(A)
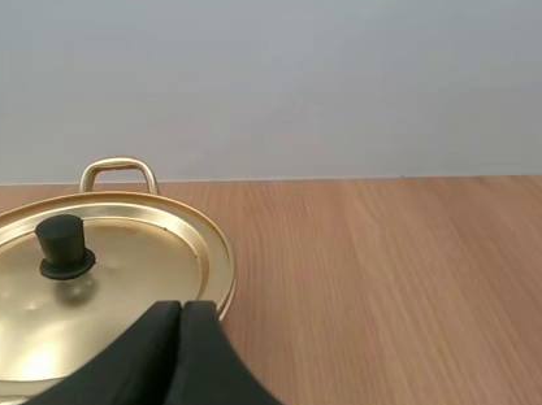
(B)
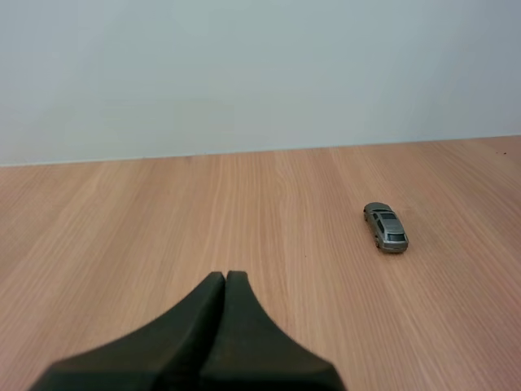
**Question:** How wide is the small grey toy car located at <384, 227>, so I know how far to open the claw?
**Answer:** 1.1 in.

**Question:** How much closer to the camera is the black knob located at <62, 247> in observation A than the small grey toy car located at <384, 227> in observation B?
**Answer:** 2.5 in.

